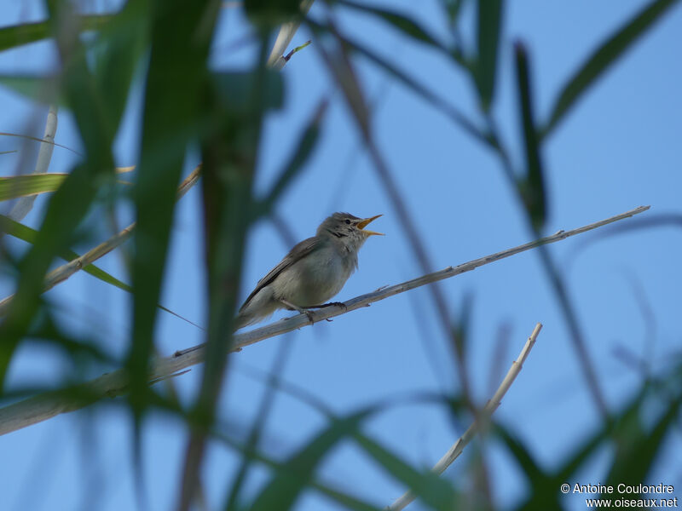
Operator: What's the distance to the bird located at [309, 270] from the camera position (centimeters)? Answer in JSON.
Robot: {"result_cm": 62.5}
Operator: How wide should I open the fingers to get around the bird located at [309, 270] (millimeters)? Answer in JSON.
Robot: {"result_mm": 46}
